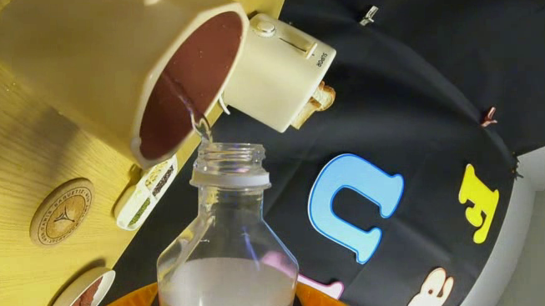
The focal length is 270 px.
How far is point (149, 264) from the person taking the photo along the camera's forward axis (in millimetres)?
592

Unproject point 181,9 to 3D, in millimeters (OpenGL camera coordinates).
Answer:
(-23, 45, -62)

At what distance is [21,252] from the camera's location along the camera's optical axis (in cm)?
13.6

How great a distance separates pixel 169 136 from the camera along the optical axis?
106 millimetres

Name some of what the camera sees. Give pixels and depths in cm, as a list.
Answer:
- cup [115,66]: 5.8 cm
- bottle [226,291]: 8.7 cm

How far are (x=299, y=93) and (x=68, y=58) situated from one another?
38.2cm

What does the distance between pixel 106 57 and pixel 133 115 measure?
21mm

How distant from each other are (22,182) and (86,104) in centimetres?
13.4

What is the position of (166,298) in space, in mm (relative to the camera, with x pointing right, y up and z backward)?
(-41, -68, -90)

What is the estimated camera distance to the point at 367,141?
0.85 m

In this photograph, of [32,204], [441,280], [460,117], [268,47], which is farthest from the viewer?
[460,117]

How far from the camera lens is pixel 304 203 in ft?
2.44

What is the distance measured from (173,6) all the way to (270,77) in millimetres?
364

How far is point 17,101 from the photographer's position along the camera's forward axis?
0.333ft

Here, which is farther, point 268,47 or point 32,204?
point 268,47

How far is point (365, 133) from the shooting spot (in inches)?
33.92

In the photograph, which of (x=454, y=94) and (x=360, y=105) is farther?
(x=454, y=94)

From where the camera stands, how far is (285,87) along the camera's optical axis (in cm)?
42.0
